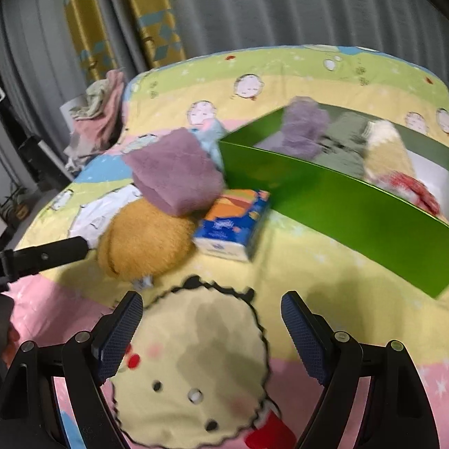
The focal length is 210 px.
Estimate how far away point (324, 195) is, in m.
0.150
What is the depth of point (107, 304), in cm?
18.5
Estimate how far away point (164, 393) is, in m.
0.116
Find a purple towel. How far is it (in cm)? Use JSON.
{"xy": [176, 172], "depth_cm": 22.1}
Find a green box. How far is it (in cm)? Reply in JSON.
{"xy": [352, 207], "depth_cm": 13.4}
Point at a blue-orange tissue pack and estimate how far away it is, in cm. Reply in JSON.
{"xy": [234, 225], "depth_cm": 17.8}
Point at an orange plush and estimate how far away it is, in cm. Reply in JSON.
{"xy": [144, 238], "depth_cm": 19.7}
